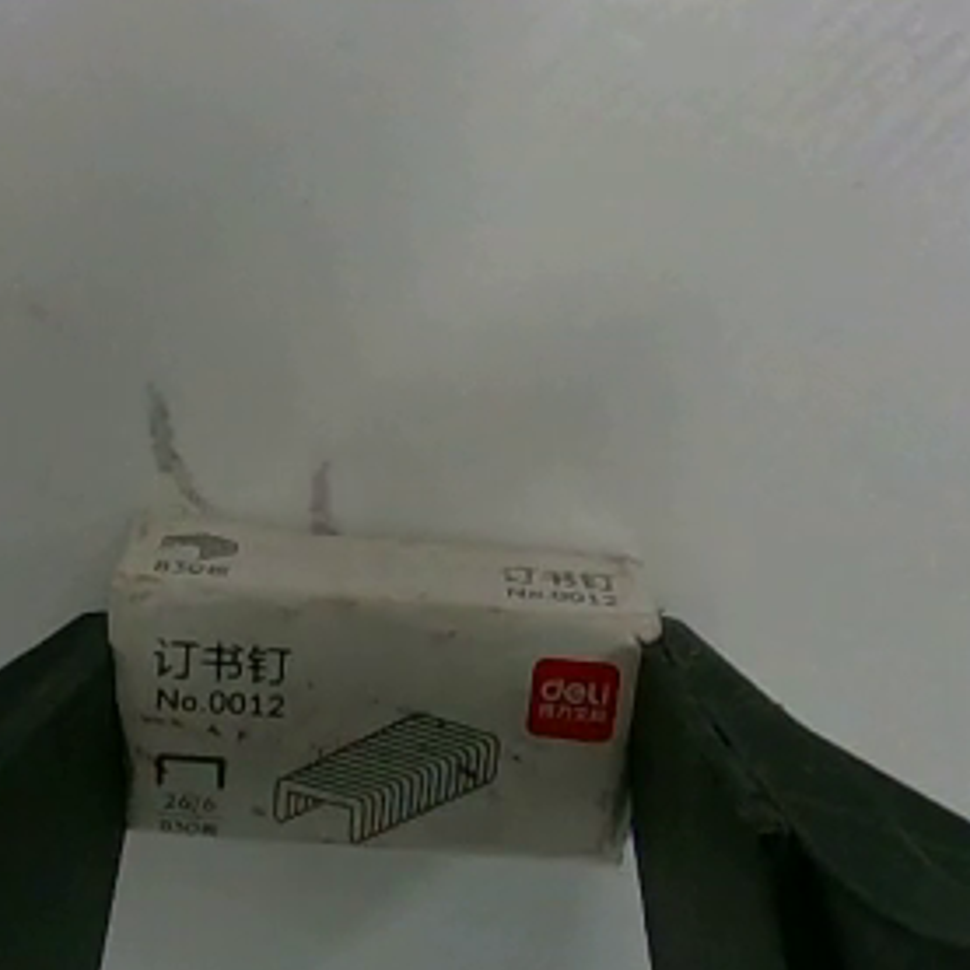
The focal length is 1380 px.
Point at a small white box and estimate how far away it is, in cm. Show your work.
Position in the image: (369, 691)
Edges: (363, 842), (390, 539)
Apparent size = sqrt((390 - 363)**2 + (842 - 539)**2) = 304 px
Actual size ~ 3.1 cm
Distance = focal length * actual size / apparent size = 1380 * 3.1 / 304 = 14.1 cm
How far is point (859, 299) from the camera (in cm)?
13.8
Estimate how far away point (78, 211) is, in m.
0.134
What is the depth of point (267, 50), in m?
0.129
